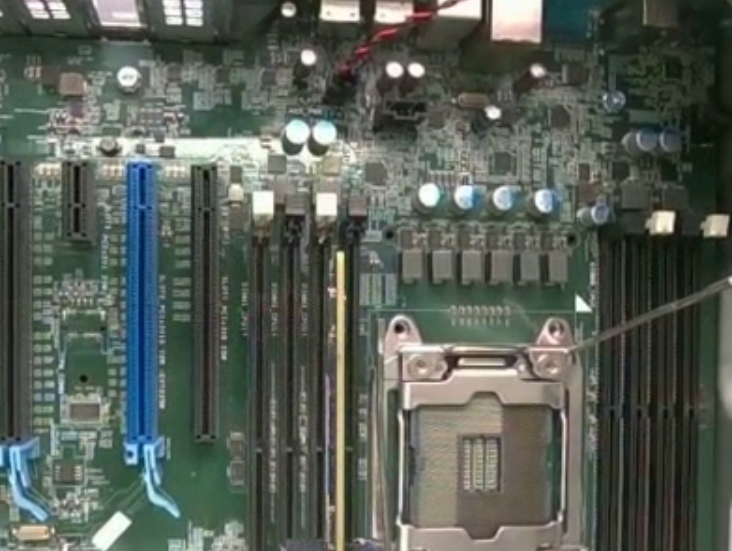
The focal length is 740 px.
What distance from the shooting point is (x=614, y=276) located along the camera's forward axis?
273 millimetres

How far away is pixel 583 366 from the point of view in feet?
0.890

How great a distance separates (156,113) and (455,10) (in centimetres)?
10.3

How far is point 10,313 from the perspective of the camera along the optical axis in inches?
9.05

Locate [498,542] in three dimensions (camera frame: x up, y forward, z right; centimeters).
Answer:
(-9.4, 25.7, 4.7)

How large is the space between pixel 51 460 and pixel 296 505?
84mm

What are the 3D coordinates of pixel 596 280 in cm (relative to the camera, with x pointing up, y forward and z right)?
(-0.2, 27.5, 8.3)

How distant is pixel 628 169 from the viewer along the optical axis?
28.1cm

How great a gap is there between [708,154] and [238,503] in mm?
214

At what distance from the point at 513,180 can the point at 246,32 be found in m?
0.107

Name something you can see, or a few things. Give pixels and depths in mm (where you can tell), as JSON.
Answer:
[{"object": "open silver CPU socket", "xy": [480, 452], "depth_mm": 260}, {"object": "green motherboard", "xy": [83, 385], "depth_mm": 237}, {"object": "ram", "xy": [343, 420]}]

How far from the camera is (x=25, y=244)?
23.4cm

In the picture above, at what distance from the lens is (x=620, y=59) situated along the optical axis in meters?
0.285

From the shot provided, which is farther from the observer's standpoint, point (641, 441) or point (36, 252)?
point (641, 441)

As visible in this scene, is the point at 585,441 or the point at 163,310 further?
the point at 585,441

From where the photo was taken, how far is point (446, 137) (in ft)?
0.879

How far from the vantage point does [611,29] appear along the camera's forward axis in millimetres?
280
